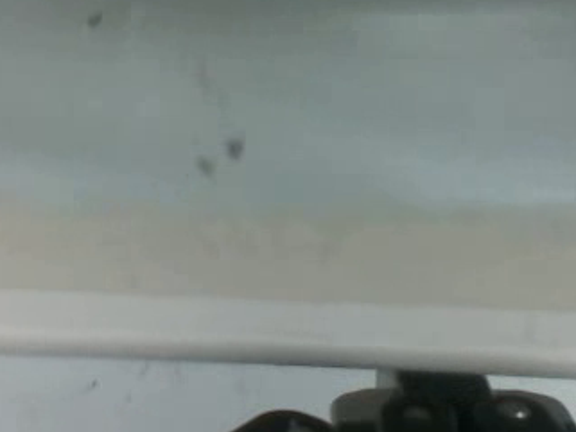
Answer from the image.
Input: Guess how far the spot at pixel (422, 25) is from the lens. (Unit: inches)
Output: 14.4
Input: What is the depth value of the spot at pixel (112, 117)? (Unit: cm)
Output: 35.8
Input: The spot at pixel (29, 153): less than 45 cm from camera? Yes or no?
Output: yes
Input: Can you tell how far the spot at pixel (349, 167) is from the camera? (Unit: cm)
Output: 34.9
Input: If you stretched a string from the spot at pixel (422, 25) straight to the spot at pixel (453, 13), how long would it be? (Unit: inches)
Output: 0.4
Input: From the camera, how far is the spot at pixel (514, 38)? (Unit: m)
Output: 0.364
